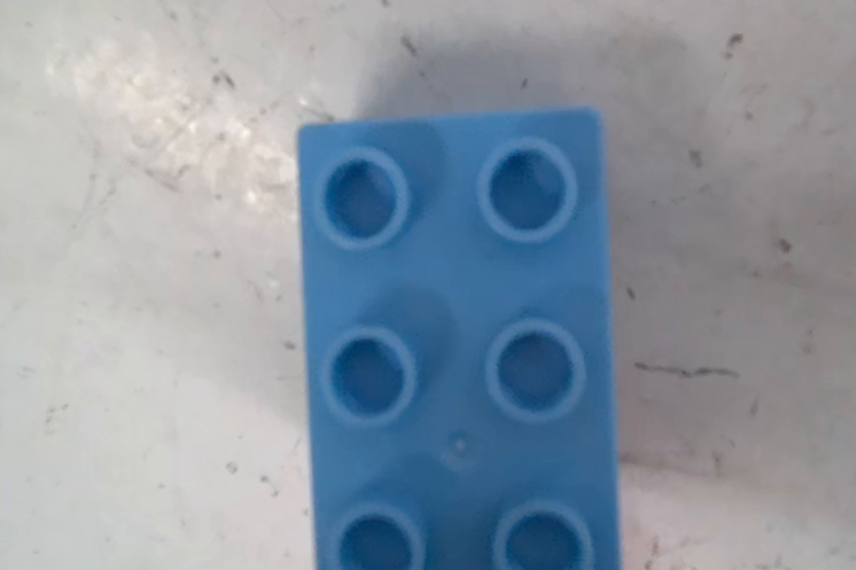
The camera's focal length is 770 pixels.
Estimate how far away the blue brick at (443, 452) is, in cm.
7.6
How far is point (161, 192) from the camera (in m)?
0.102
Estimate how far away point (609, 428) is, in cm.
7.5
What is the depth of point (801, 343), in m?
0.105
